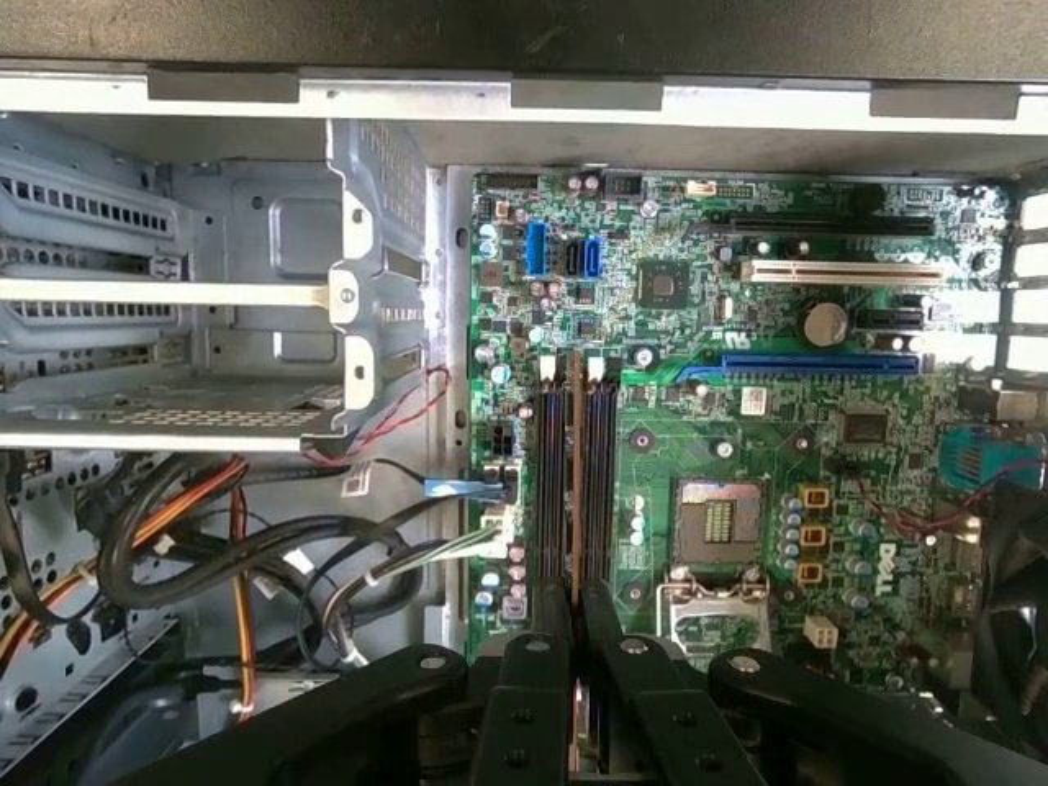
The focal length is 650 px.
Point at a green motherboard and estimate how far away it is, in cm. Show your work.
Position in the image: (776, 336)
Edge pixels: (471, 419), (948, 436)
Span in pixels = √((948 − 471)² + (436 − 419)²) = 477 px
Real span ≈ 22.7 cm
Depth = focal length × real span / span in pixels = 650 × 22.7 / 477 = 30.9 cm
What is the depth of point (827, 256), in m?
0.287
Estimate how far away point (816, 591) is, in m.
0.313
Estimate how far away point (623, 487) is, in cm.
30.6
